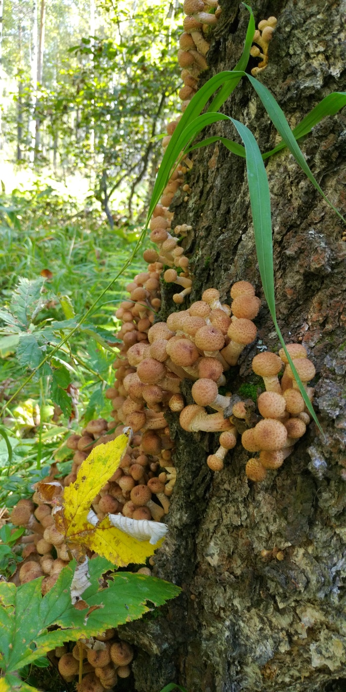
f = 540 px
- How far does the brown scaly mushroom cap located at (x=268, y=369) extend at its longest? No need to be exact.
- About 3 cm
- Does the cluster of mushroom buds located at (x=277, y=410) measure less than 3.1 cm from side to side? Answer yes or no.
- No
- In the real world, how wide is the green grass blade on trunk located at (x=266, y=234)? No need to be exact.
- About 1 cm
- The brown scaly mushroom cap located at (x=268, y=369) — how wide is it in reality? No need to be exact.
- About 2 cm
- How much does the cluster of mushroom buds located at (x=277, y=410) measure along its longest side? No need to be exact.
- About 10 cm
